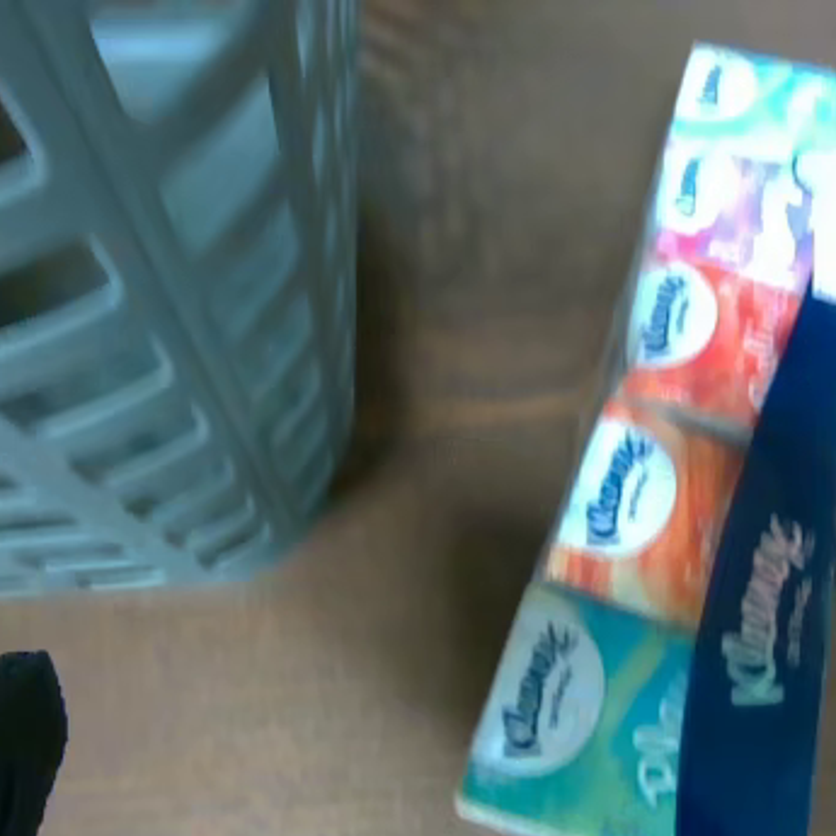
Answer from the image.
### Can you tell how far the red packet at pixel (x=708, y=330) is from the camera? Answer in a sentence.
In this image, the depth of the red packet at pixel (x=708, y=330) is roughly 21.4 centimetres.

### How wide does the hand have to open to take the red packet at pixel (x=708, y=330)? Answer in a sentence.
From the image, the width of the red packet at pixel (x=708, y=330) is estimated at 4.0 centimetres.

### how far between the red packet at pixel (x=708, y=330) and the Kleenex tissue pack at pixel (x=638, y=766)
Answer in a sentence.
The 3D distance between the red packet at pixel (x=708, y=330) and the Kleenex tissue pack at pixel (x=638, y=766) comes to 11.3 centimetres.

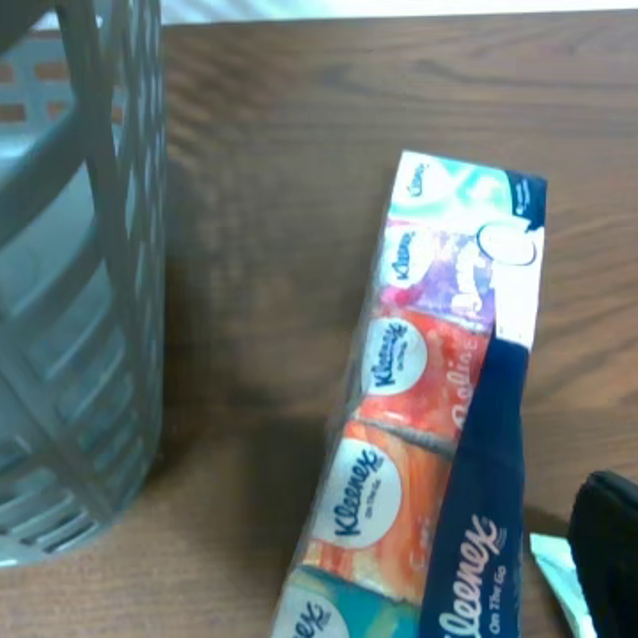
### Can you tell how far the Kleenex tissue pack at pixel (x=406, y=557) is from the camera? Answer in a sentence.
In this image, the depth of the Kleenex tissue pack at pixel (x=406, y=557) is roughly 18.2 centimetres.

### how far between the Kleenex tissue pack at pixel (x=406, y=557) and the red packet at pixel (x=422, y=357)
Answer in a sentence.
The 3D distance between the Kleenex tissue pack at pixel (x=406, y=557) and the red packet at pixel (x=422, y=357) comes to 7.2 centimetres.

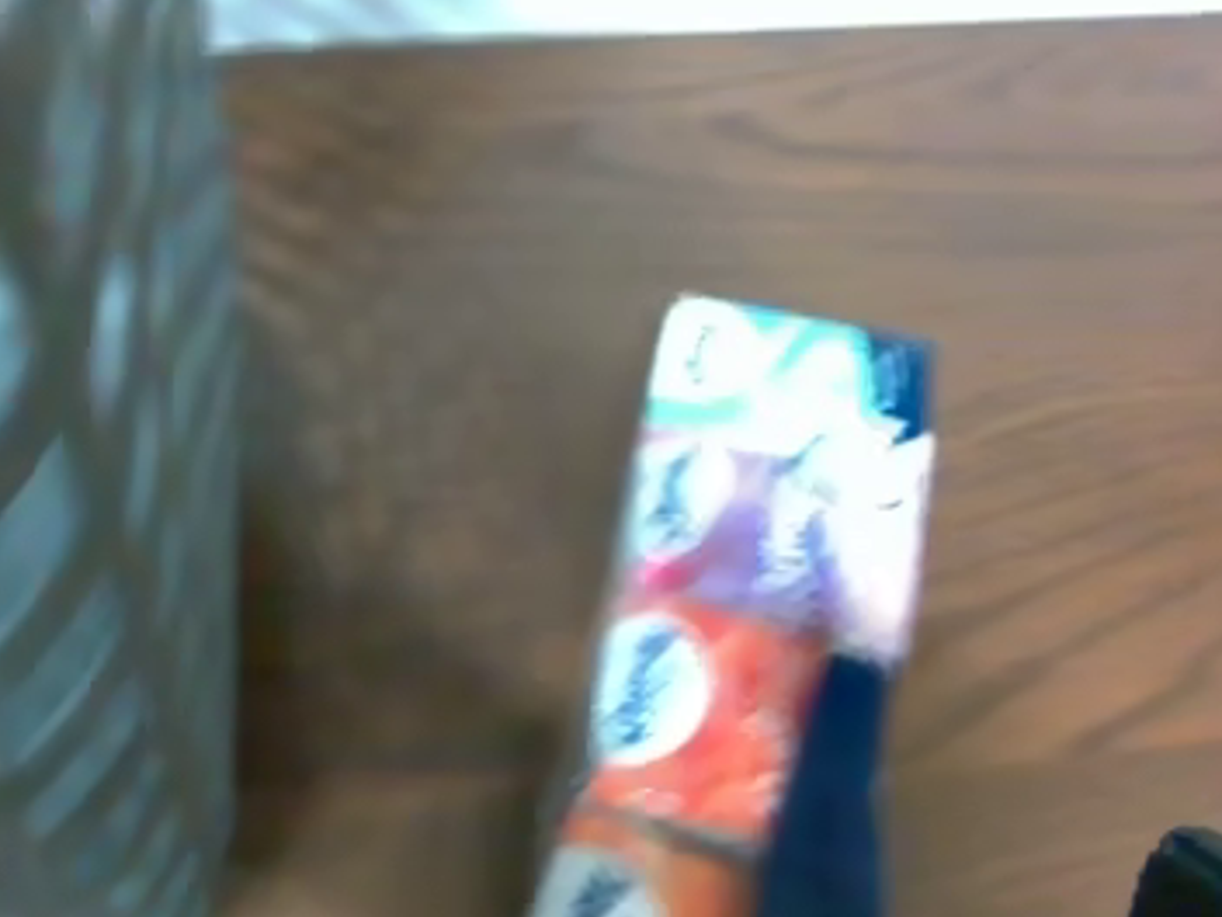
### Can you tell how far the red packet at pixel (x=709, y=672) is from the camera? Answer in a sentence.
In this image, the depth of the red packet at pixel (x=709, y=672) is roughly 24.0 centimetres.

